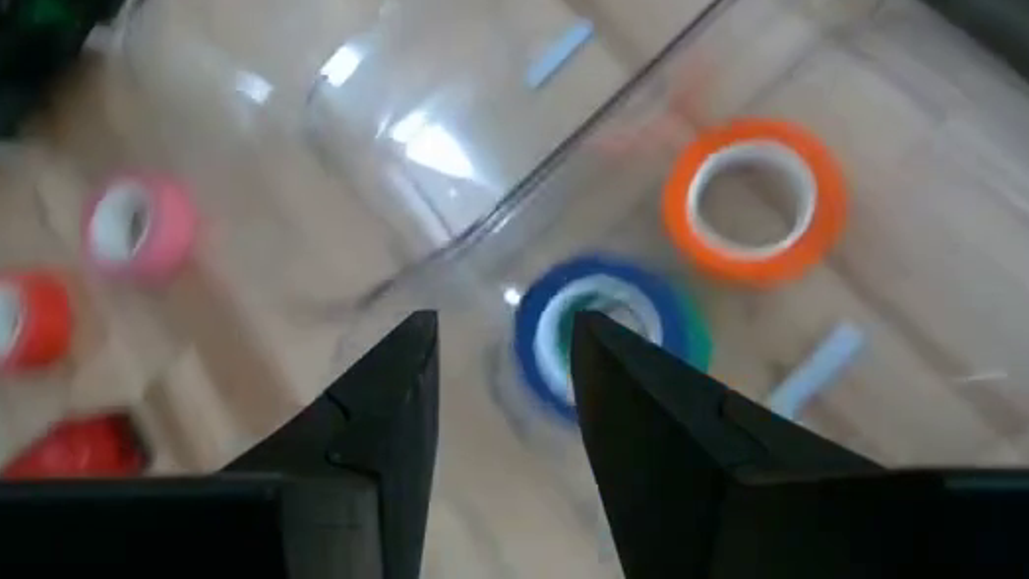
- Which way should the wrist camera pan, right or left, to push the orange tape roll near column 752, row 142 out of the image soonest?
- left
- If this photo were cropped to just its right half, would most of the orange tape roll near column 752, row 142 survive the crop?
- yes
